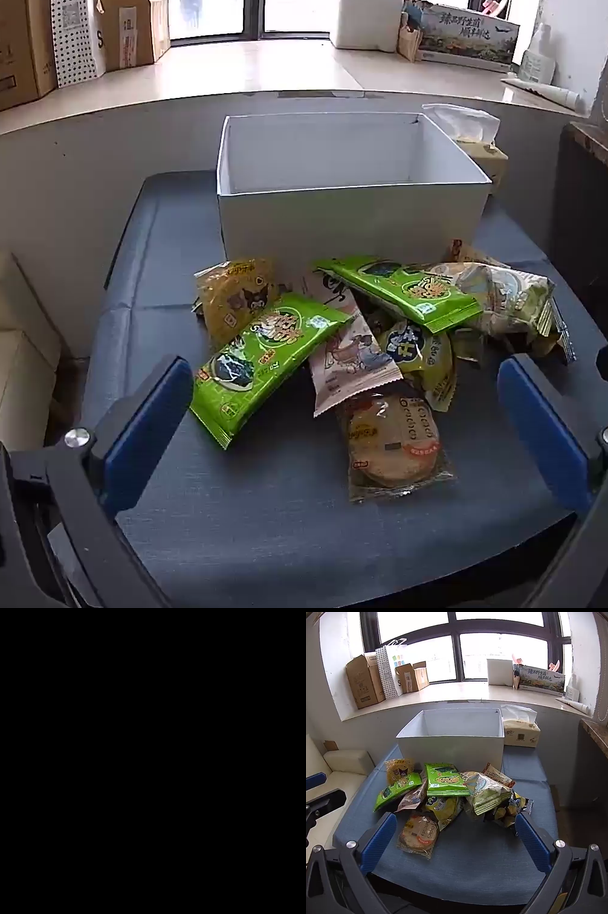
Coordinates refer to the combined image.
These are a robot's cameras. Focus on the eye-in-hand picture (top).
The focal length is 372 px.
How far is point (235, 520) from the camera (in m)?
0.215
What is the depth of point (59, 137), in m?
0.467
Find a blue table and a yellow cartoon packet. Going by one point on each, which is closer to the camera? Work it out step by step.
Blue table: at (246, 497), depth ≈ 23.2 cm
Yellow cartoon packet: at (234, 297), depth ≈ 31.9 cm
Depths: 23.2 < 31.9
Closer: blue table
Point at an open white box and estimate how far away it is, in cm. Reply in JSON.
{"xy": [349, 219], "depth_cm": 36.8}
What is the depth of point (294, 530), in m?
0.216
